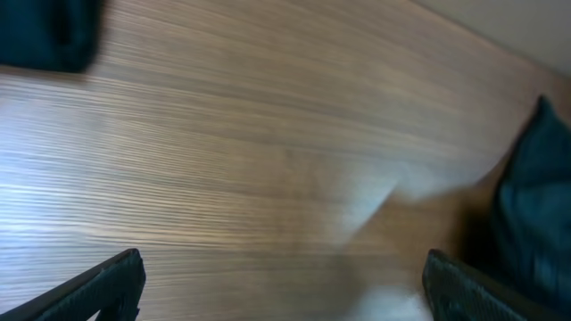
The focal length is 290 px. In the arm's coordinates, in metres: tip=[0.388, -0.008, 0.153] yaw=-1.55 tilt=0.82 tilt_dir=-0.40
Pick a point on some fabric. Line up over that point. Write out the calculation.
Fabric: pixel (48, 27)
Spot straight below the gripper: (204, 250)
Gap right in the picture ~ -0.128 m
Gap up in the picture ~ 0.154 m
Picture right, in the arm's axes = (cos(yaw), sin(yaw)) = (cos(-1.55), sin(-1.55)) = (0.021, -1.000)
Picture up, in the arm's axes = (-sin(yaw), cos(yaw)) = (1.000, 0.021)
Move = gap right * picture right + gap up * picture up = -0.128 * (0.021, -1.000) + 0.154 * (1.000, 0.021) = (0.151, 0.131) m
Goal = tip + move = (0.388, -0.008) + (0.151, 0.131) = (0.539, 0.123) m
Length of the move = sqrt(0.151**2 + 0.131**2) = 0.200 m
Lined up before the move (within 0.02 m)? 0.200 >= 0.02, so no
